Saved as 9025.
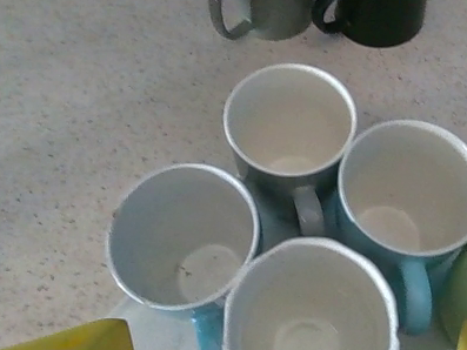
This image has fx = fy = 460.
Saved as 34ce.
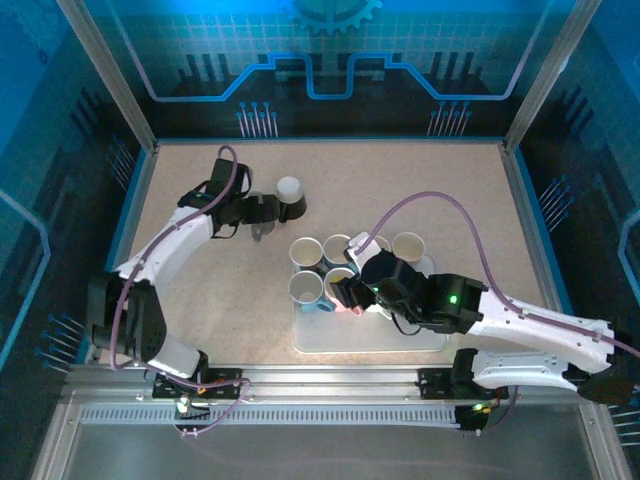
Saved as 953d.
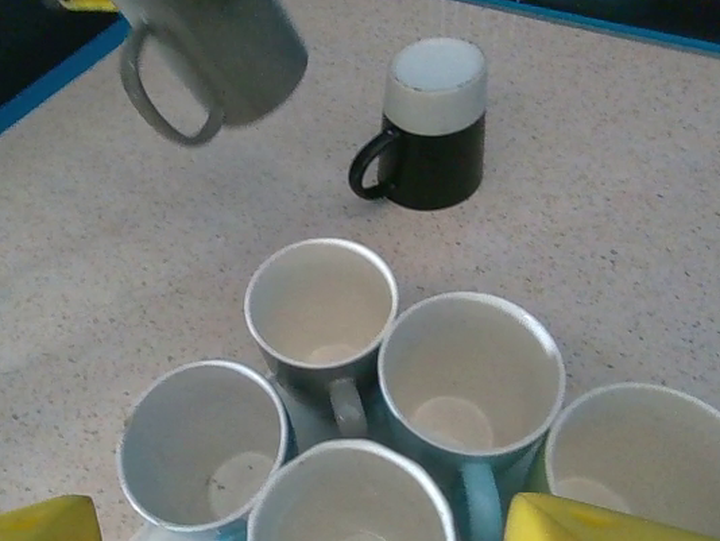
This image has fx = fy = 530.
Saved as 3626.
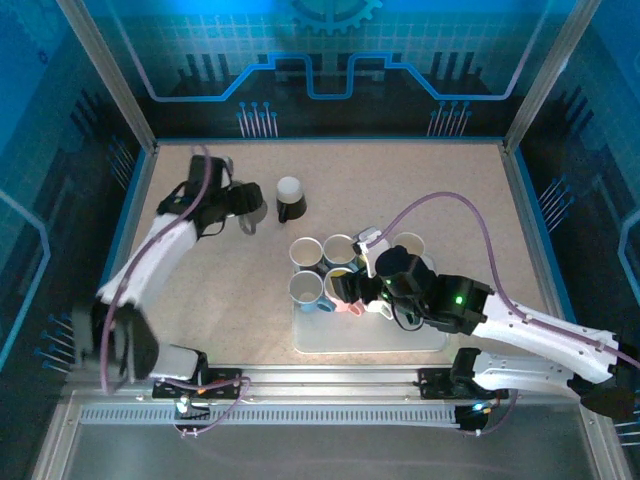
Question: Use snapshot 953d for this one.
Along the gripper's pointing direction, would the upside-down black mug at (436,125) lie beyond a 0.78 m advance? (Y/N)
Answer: N

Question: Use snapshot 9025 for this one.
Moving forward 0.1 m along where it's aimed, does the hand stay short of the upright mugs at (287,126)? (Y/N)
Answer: Y

